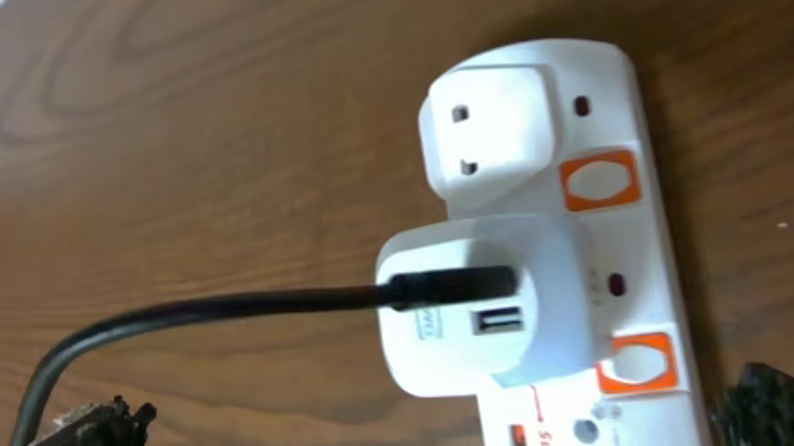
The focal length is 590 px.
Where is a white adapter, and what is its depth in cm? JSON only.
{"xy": [569, 353], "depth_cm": 15.1}
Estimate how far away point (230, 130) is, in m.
0.314
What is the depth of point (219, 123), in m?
0.319
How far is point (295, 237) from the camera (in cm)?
28.4
